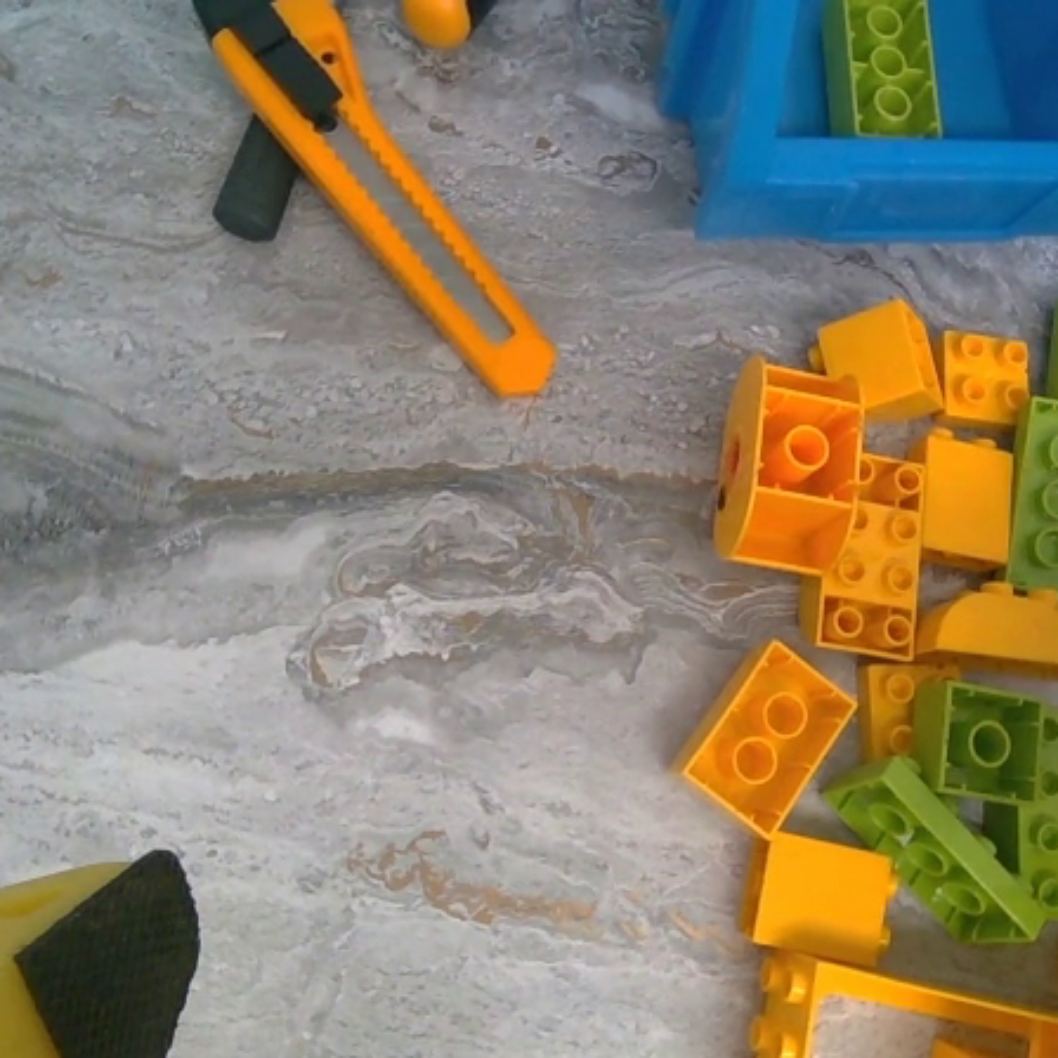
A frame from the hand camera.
Suppose the picture is mirrored left-to-right. Is the green brick at (x=950, y=867) then to the left or right of the orange utility knife at (x=289, y=57)? -> left
With only leftward moves allowed in the camera's view, which of the orange utility knife at (x=289, y=57) or the green brick at (x=950, y=867) should be moved to close the gap between them? -> the green brick
